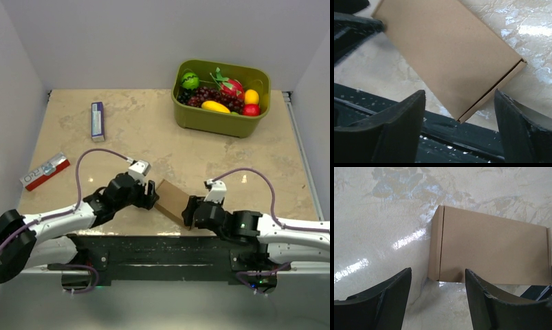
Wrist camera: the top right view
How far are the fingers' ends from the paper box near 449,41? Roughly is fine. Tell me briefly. Around 2 in to the paper box near 449,41.
